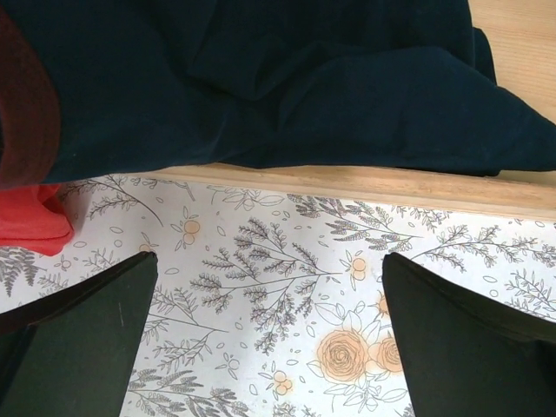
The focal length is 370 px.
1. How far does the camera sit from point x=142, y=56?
16.1 centimeters
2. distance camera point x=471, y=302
9.4 centimeters
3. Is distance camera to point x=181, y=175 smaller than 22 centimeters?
no
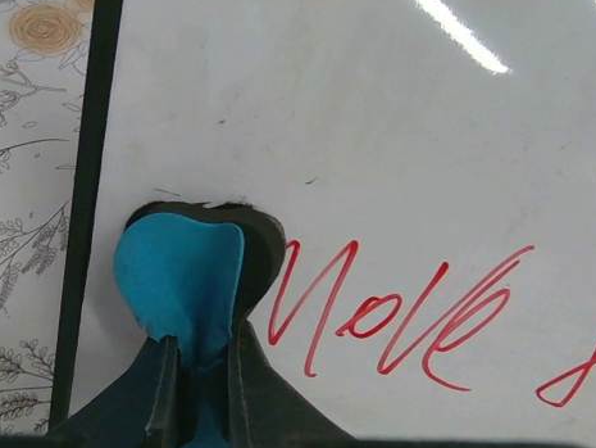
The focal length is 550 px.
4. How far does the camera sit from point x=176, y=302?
11.8 centimeters
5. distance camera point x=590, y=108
13.6 centimeters
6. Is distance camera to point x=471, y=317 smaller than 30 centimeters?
yes
